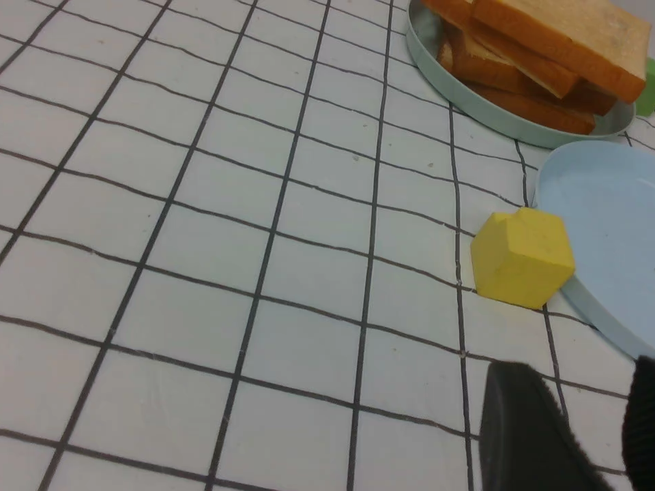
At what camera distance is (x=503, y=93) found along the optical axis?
42.3cm

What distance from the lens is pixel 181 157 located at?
0.994 ft

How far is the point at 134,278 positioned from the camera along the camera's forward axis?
248 millimetres

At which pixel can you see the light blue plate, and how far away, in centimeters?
[654,239], 38.0 centimeters

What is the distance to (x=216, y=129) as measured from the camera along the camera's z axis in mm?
325

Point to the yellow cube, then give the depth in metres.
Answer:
(522, 258), 0.281 metres

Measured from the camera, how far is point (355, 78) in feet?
1.317

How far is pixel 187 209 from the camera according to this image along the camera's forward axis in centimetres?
28.2

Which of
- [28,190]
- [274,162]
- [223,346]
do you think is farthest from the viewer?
[274,162]

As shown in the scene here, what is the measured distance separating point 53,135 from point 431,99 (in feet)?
0.781

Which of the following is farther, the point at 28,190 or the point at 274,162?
the point at 274,162

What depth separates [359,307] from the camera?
0.898ft

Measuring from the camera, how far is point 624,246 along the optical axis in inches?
14.40

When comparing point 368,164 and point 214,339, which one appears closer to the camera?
point 214,339

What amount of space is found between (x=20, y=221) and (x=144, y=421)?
10.0 centimetres

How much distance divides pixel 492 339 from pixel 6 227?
212 millimetres

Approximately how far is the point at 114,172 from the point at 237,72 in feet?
0.379

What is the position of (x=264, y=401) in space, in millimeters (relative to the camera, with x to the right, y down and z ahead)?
(-23, 58, 229)

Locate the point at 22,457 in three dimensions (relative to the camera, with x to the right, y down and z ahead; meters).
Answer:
(-0.094, 0.065, 0.193)

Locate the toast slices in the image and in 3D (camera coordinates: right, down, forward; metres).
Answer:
(559, 41), at (0.141, -0.124, 0.375)
